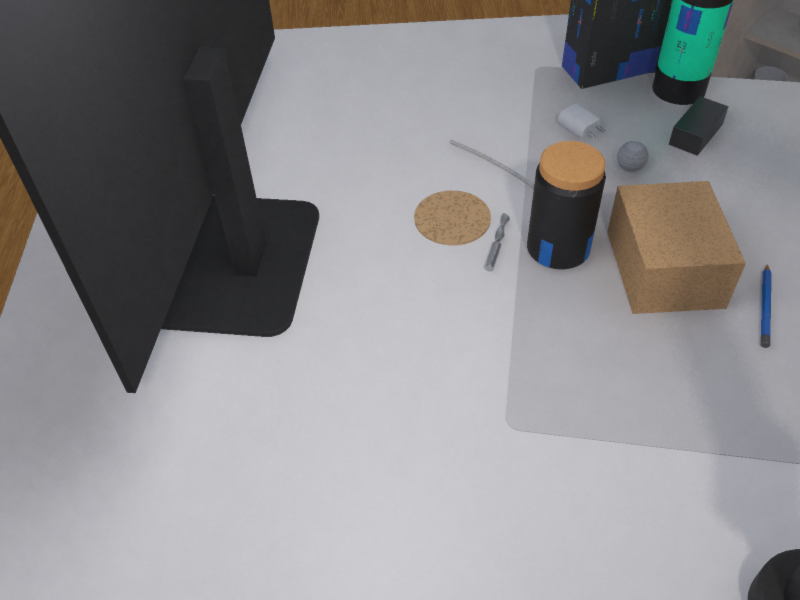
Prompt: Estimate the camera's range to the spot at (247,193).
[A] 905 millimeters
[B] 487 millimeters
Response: [A]

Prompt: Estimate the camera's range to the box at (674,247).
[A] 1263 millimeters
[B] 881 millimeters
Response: [B]

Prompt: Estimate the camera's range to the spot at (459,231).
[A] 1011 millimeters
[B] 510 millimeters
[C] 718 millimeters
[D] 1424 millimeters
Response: [A]

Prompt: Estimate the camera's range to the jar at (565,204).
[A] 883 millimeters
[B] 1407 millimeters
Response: [A]

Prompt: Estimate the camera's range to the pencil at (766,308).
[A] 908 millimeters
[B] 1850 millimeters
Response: [A]

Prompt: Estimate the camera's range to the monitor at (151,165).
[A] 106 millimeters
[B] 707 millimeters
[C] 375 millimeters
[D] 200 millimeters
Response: [B]

